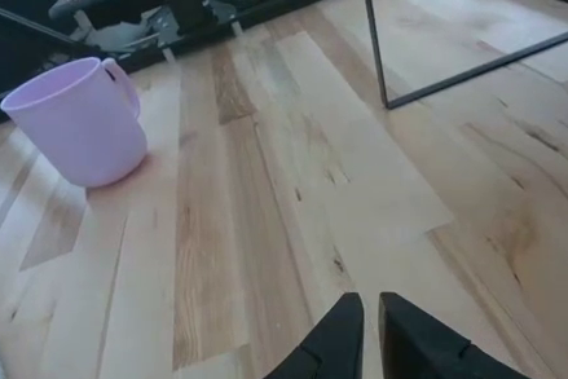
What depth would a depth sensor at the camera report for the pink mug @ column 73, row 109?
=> It's 0.334 meters away.
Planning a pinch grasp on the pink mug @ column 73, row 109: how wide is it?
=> About 0.112 meters, judging by the image.
